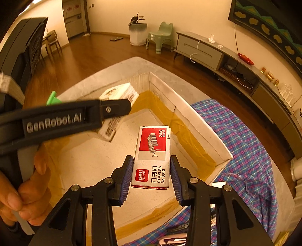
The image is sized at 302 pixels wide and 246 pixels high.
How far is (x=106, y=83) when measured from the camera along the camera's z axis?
0.394 metres

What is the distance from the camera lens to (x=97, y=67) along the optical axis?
53.18 inches

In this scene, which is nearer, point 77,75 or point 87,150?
point 87,150

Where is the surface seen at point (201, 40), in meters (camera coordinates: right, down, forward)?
(0.568, -0.997, 0.941)

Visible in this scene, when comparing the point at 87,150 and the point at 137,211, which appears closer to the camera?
the point at 137,211

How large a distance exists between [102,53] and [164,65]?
1191 millimetres

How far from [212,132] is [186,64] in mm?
1589

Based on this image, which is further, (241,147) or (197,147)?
(241,147)

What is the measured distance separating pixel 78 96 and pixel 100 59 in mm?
1567

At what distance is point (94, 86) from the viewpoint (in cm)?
38.3

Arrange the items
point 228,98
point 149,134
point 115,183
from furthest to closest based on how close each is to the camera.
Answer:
point 228,98 > point 149,134 > point 115,183

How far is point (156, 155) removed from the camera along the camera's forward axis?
0.110 m

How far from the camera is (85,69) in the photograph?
1.338 m

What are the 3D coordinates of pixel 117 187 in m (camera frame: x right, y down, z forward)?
(-0.023, 0.040, 0.069)

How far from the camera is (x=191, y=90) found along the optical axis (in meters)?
0.386

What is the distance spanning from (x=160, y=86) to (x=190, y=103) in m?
0.171

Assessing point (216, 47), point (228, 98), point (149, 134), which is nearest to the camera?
point (149, 134)

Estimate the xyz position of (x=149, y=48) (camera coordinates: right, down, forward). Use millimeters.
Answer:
(-20, -1389, 1674)

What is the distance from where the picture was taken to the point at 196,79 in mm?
1222

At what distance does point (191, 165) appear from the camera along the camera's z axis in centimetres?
23.9

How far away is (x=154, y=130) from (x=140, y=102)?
163mm

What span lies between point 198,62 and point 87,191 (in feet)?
5.005

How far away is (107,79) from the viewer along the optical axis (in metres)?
0.407
